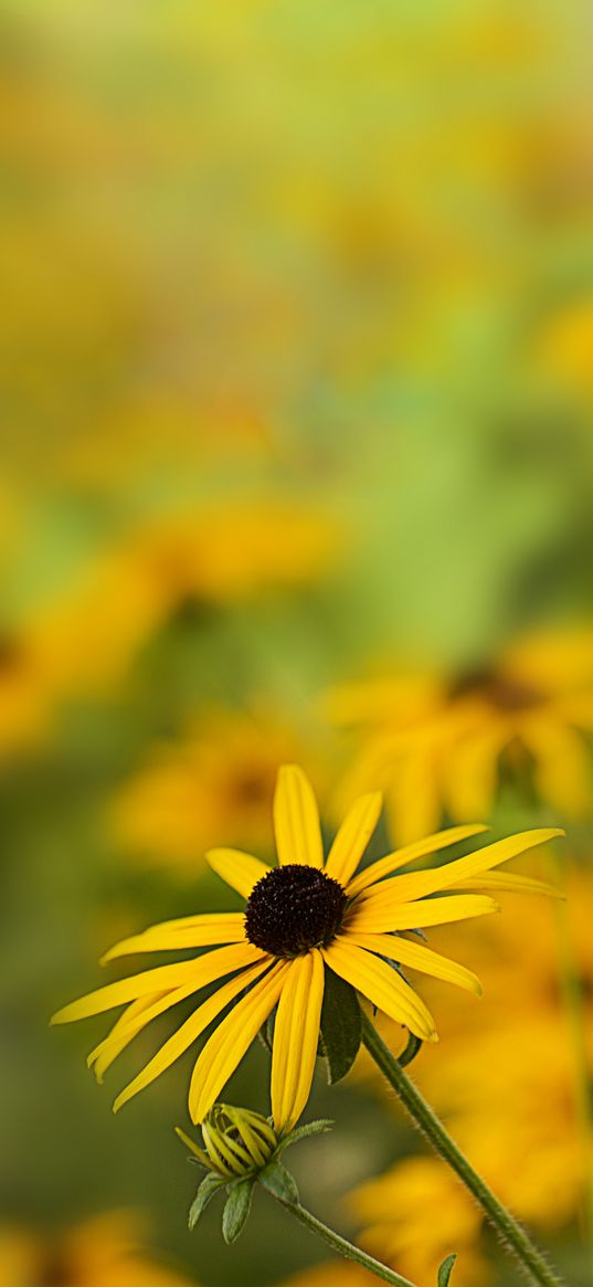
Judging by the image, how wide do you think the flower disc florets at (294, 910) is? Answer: roughly 0.015 m
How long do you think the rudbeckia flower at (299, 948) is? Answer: Somewhere around 0.074 m.
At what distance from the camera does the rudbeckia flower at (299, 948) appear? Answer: Roughly 0.291 m from the viewpoint.
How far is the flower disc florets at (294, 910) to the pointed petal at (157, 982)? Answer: Straight line: 0.024 m.
